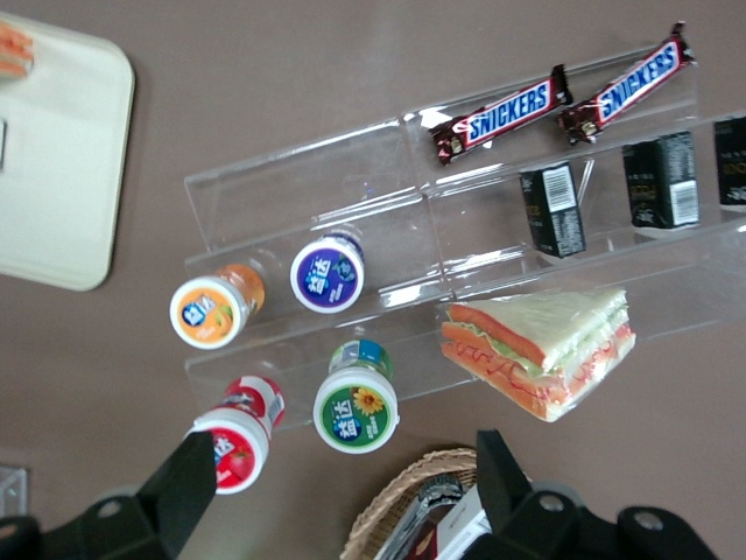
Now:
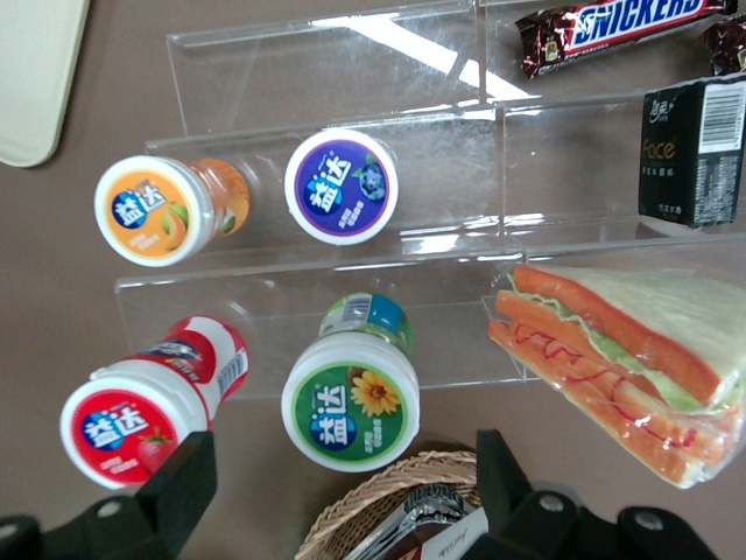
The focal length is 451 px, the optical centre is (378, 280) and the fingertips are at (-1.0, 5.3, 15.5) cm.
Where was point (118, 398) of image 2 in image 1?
[215, 432]
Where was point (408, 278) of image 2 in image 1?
[382, 324]
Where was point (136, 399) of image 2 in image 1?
[225, 431]
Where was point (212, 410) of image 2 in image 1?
[269, 434]
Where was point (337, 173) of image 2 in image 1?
[322, 269]
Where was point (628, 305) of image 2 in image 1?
[508, 321]
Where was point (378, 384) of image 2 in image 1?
[368, 394]
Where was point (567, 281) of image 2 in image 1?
[476, 311]
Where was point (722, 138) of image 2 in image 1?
[562, 200]
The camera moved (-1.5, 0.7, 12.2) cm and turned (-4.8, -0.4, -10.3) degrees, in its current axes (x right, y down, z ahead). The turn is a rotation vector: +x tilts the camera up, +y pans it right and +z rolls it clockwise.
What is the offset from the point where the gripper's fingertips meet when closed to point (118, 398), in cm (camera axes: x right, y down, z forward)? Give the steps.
In image 1: (215, 432)
Lens distortion: small
Without the rotation = (215, 432) rotated by (4.8, 0.4, 10.3) degrees = (201, 361)
Shift in x = 201 - 118 = 83 px
Pixels from centre = 201 - 378 = -177 px
Depth = (focal length · move right - pixels from centre · move ahead) / shift = (451 · (-1.5) - (-177) · 12.2) / 83 = (-676.5 - (-2159.4)) / 83 = 1482.9 / 83 = 17.9 cm
Right of the camera = (x - centre x) · depth / focal length = (118 - 378) · 17.9 / 451 = -10.3 cm
Down from the camera = (y - centre y) · depth / focal length = (398 - 280) · 17.9 / 451 = 4.7 cm
Offset = (right, down, depth) - fingertips = (-10.3, 4.7, 17.9) - (-1.0, 5.3, 15.5) = (-9.3, -0.6, 2.4) cm
Between the fingers? no
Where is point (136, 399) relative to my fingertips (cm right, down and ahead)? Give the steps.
In image 1: (225, 431)
Lens distortion: small
Without the rotation = (225, 431) rotated by (4.8, 0.4, 10.3) degrees = (211, 361)
Shift in x = 211 - 136 = 75 px
Pixels from centre = 211 - 378 = -167 px
Depth = (focal length · move right - pixels from centre · move ahead) / shift = (451 · (-1.5) - (-167) · 12.2) / 75 = (-676.5 - (-2037.4)) / 75 = 1360.9 / 75 = 18.1 cm
Right of the camera = (x - centre x) · depth / focal length = (136 - 378) · 18.1 / 451 = -9.7 cm
Down from the camera = (y - centre y) · depth / focal length = (399 - 280) · 18.1 / 451 = 4.8 cm
Offset = (right, down, depth) - fingertips = (-9.7, 4.8, 18.1) - (-1.0, 5.3, 15.5) = (-8.7, -0.5, 2.6) cm
Between the fingers? no
